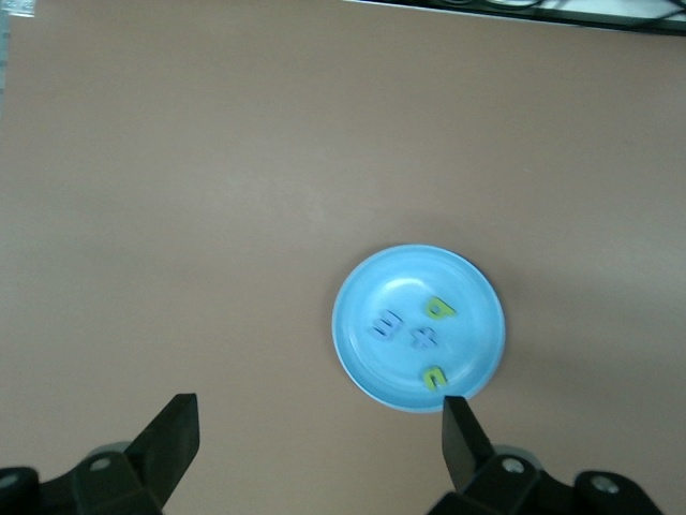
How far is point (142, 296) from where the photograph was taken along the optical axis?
58.0cm

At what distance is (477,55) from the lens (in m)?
0.487

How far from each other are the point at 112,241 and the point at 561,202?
592mm

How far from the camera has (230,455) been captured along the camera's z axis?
56.8 centimetres

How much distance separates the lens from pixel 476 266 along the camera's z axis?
0.499 meters

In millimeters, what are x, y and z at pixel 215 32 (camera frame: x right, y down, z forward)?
(-171, -301, 542)

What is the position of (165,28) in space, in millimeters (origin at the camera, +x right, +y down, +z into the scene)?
(-243, -314, 554)

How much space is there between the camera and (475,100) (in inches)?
19.29

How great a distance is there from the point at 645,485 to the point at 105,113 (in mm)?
834

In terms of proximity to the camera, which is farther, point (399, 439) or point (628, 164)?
point (399, 439)

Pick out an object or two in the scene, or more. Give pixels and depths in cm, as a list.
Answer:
- blue plate [374,374]: 51.5 cm

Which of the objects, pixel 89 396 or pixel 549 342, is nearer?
pixel 549 342

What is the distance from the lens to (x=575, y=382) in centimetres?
48.6

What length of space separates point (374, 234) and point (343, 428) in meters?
0.254

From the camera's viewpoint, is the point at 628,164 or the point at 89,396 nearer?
the point at 628,164

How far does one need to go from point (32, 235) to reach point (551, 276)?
716 mm

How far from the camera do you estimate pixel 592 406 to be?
484mm

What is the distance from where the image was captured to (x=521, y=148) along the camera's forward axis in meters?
0.484
